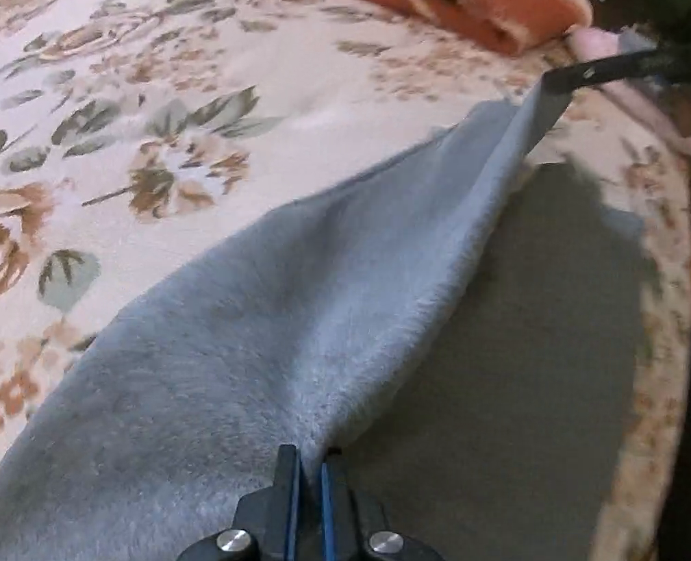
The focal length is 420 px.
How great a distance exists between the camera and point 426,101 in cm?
37.1

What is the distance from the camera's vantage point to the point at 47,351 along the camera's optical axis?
0.634 ft

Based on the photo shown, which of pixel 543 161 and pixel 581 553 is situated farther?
pixel 543 161

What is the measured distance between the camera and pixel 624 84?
46.7cm

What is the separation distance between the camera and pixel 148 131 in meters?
0.301

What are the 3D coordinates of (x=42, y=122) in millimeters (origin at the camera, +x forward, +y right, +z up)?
(293, -265, 158)

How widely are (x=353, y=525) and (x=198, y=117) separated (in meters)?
0.327

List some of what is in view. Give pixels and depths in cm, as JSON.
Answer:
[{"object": "floral bedspread", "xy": [151, 94], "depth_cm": 33.0}]

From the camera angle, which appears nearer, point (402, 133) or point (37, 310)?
point (37, 310)

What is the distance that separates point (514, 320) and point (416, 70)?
0.300 meters

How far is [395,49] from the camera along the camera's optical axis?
1.428 feet

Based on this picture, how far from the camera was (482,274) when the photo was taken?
0.256 m

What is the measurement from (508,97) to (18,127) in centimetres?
48.6

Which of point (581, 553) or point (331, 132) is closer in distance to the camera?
point (581, 553)

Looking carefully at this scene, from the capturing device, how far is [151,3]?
0.454m

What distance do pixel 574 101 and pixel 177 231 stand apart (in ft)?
1.590

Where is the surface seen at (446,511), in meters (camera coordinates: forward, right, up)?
(0.167, 0.048, -0.102)

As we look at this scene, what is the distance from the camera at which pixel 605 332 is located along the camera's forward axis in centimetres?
25.4
